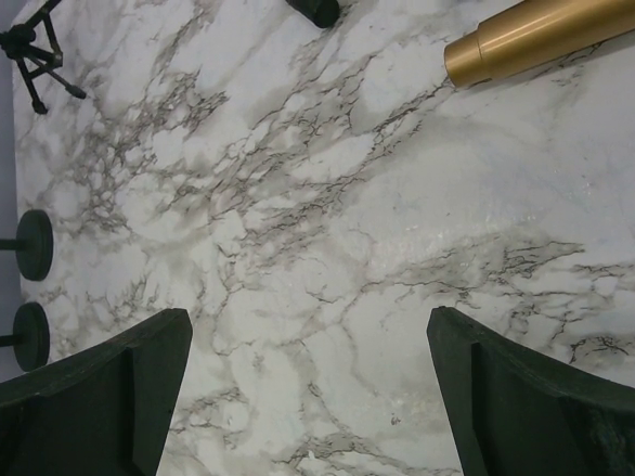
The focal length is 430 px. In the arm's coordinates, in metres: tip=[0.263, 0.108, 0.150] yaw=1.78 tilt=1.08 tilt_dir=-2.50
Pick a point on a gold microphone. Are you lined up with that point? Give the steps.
Gold microphone: at (549, 38)
Spot straight below the gripper: (455, 303)
Offset right in the picture ≈ 0.062 m
Offset up in the picture ≈ 0.129 m
Picture right, in the arm's axes = (cos(yaw), sin(yaw)) = (cos(1.78), sin(1.78)) = (-0.208, 0.978)
Picture up, in the arm's axes = (-sin(yaw), cos(yaw)) = (-0.978, -0.208)
Move = offset right × picture right + offset up × picture up = 0.062 × (-0.208, 0.978) + 0.129 × (-0.978, -0.208) = (-0.139, 0.034) m
Goal = tip + move = (0.263, 0.108) + (-0.139, 0.034) = (0.124, 0.142) m
Length of the move = √((-0.139)² + 0.034²) = 0.143 m
Lined up (within 0.02 m)? 0.143 ≥ 0.02, so no
